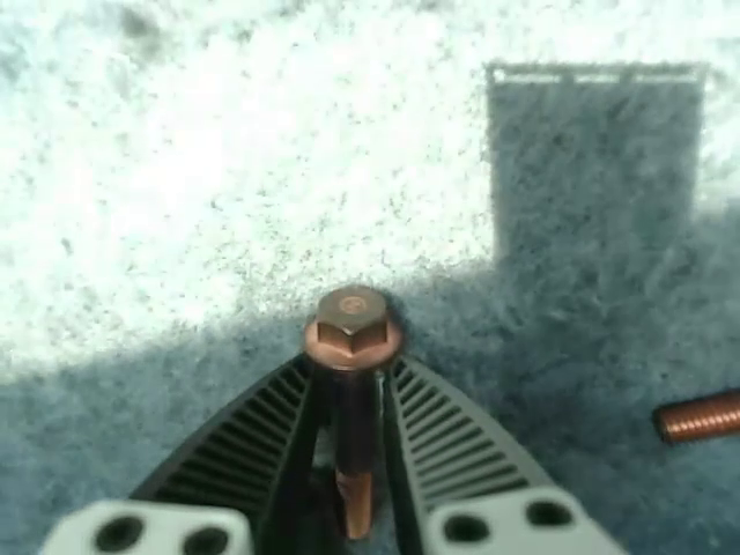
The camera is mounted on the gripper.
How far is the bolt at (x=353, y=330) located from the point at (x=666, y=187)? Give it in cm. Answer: about 6.4 cm
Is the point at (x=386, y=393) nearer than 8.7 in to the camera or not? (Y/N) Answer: Y
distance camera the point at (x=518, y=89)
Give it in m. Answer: about 0.090 m
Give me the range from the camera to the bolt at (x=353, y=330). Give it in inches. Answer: about 4.0 in
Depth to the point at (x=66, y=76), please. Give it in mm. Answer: about 92 mm
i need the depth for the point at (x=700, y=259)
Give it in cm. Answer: about 10.2 cm
